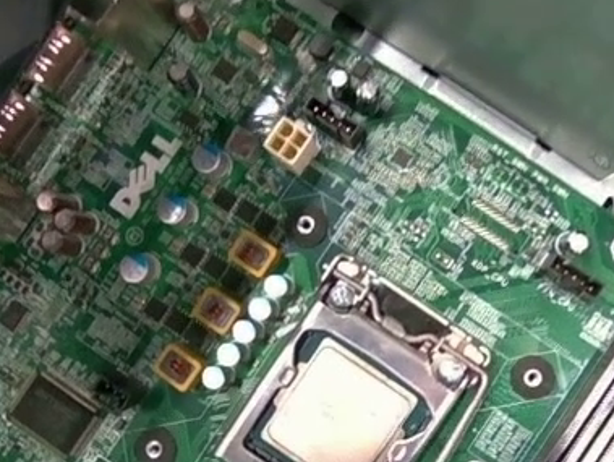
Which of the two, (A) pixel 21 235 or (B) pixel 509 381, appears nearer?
(B) pixel 509 381

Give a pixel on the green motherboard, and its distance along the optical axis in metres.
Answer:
(483,235), 0.174 metres

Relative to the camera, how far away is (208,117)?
0.191m

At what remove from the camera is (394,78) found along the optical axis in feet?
0.602

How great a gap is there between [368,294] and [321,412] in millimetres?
34

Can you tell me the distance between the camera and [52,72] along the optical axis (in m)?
0.195

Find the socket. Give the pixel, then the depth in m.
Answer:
(243, 453), 0.171 m

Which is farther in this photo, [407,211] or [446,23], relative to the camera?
[407,211]

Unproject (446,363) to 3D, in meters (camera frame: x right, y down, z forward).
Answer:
(0.038, 0.036, 0.170)

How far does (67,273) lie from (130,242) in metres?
0.020

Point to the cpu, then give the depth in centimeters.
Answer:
(345, 417), 16.8 centimeters

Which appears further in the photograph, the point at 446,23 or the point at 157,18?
the point at 157,18

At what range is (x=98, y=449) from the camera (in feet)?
0.599

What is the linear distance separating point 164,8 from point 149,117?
1.17 inches

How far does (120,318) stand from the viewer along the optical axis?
0.187 metres

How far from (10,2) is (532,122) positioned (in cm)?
12.6

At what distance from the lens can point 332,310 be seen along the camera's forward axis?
6.85 inches

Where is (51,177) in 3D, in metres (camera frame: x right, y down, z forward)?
(-0.073, -0.015, 0.195)

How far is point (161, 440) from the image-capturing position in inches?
7.07

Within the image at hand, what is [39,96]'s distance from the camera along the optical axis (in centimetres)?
19.7
